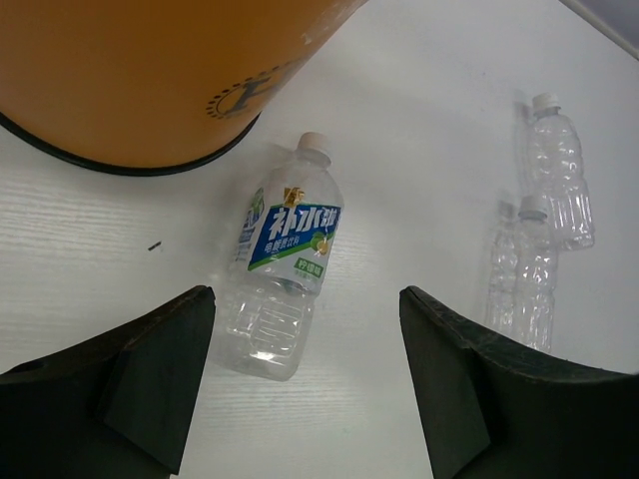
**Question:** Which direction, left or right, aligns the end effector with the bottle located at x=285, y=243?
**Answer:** left

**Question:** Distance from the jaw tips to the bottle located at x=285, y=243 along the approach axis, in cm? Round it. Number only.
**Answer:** 10

